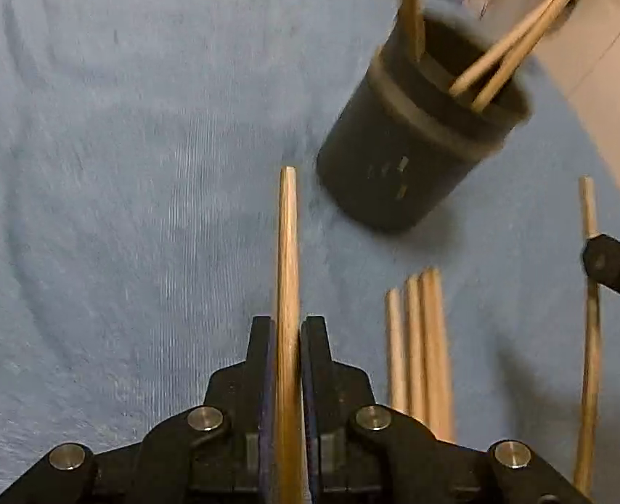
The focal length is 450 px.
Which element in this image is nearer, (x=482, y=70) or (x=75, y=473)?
(x=75, y=473)

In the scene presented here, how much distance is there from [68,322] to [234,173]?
0.379 ft

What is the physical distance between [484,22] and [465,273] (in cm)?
36.3

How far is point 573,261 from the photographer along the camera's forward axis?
313mm

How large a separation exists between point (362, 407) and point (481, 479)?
0.094ft

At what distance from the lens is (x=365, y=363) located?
0.204 metres

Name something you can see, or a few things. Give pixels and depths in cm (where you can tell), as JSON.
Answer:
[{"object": "blue cloth", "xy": [1, 203], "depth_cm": 16.9}, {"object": "dark cup", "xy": [419, 136], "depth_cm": 19.6}, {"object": "wooden stick", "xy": [288, 282]}]

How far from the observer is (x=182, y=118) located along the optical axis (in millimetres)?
237

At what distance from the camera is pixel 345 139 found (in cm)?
22.7

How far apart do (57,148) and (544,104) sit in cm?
49.5

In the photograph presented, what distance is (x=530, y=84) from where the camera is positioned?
18.39 inches

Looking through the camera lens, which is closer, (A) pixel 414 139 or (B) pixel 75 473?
(B) pixel 75 473

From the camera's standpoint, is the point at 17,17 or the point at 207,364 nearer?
the point at 207,364

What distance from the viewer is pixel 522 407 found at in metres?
0.225

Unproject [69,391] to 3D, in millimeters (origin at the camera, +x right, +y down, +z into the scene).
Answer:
(-91, 55, 147)

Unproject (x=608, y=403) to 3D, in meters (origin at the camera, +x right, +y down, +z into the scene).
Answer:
(0.211, 0.111, 0.252)

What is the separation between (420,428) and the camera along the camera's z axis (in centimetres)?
8.0

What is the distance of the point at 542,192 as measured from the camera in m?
0.346
